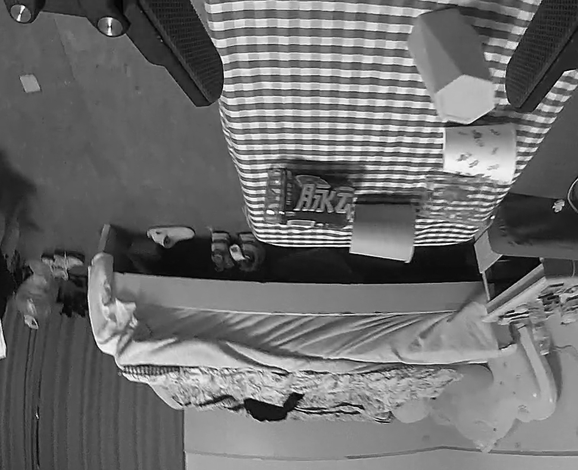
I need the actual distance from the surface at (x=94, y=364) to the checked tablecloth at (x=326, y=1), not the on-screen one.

Around 3.42 metres

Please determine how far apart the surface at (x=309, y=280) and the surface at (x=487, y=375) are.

Around 1.07 metres

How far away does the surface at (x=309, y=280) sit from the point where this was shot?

Around 1.84 metres

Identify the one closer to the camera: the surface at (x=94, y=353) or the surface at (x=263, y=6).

The surface at (x=263, y=6)

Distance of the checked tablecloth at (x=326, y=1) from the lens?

Around 0.26 metres

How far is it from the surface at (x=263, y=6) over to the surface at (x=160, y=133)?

Around 0.97 metres

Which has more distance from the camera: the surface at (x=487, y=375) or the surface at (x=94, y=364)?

The surface at (x=94, y=364)

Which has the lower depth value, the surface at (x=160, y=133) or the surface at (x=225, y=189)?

The surface at (x=160, y=133)

